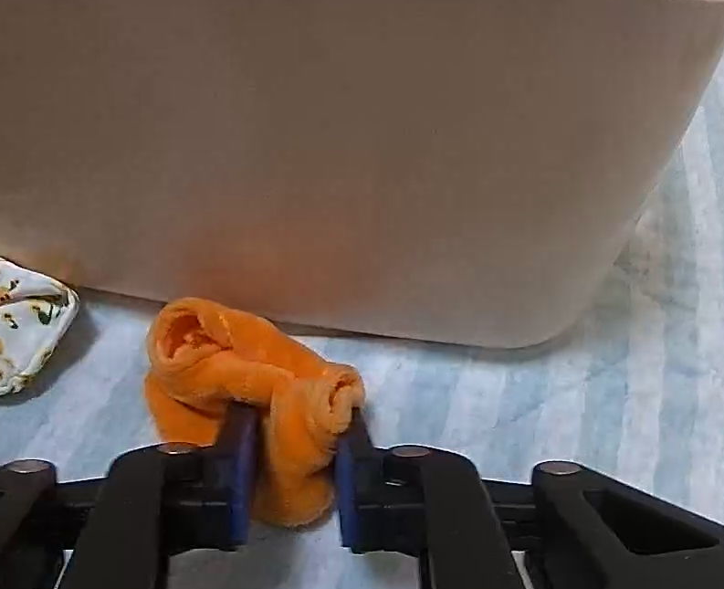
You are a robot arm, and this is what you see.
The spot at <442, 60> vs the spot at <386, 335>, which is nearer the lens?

spot at <442, 60>

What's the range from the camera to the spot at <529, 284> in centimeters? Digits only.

16.2

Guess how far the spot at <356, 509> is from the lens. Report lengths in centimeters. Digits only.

9.3

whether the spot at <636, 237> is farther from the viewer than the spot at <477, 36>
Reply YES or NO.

YES

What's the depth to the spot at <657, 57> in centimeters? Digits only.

11.0

